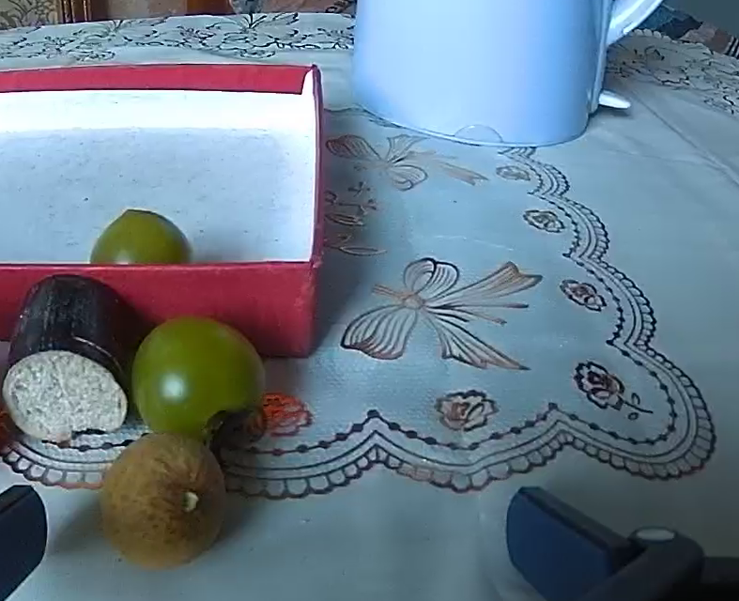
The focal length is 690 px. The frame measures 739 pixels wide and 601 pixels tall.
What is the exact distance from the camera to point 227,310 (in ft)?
0.654

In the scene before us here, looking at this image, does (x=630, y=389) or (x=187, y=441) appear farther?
(x=630, y=389)

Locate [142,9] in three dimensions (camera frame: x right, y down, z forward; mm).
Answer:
(-400, -536, 1152)

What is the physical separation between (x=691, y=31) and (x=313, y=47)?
183.6 centimetres

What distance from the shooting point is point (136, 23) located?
57.6cm

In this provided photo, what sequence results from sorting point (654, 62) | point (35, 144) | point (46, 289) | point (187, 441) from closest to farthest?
point (187, 441)
point (46, 289)
point (35, 144)
point (654, 62)

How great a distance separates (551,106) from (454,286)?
181 mm

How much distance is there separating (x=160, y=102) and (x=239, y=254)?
0.139 metres

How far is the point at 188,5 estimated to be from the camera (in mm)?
1204

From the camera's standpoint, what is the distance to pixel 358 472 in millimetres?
177

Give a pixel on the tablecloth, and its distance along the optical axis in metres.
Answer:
(720,254), 0.293 metres

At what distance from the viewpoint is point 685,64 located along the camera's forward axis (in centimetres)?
61.6

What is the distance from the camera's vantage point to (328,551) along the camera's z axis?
0.511 feet

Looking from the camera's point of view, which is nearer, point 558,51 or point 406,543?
point 406,543

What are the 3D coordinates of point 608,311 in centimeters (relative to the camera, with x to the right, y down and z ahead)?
(8.8, 0.3, 24.7)

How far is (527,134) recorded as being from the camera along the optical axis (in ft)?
1.250

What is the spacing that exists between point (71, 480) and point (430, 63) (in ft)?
0.954

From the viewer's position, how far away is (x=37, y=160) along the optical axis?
1.035 feet
